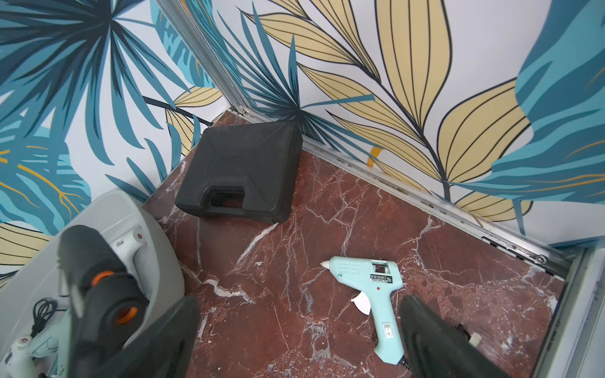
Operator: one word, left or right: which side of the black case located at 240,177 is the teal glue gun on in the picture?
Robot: Right.
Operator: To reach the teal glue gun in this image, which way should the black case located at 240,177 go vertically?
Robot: Down.
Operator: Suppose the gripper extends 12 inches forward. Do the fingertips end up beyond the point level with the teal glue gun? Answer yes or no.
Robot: Yes.
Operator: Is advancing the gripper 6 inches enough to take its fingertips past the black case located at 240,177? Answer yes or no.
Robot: No.
